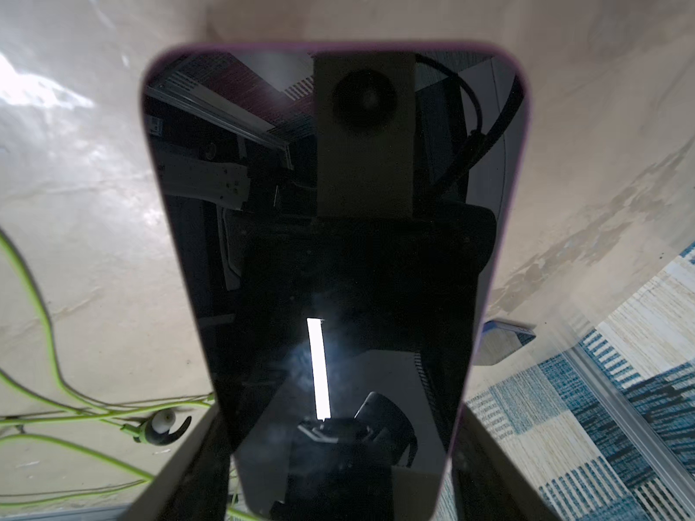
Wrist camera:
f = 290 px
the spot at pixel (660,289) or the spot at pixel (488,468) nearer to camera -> The spot at pixel (488,468).
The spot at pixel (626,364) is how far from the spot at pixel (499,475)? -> 0.713 m.
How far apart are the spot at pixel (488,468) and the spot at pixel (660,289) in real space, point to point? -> 0.588 m.
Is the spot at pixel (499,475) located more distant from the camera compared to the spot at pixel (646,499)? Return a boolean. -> False
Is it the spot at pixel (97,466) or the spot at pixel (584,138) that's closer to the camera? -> The spot at pixel (584,138).
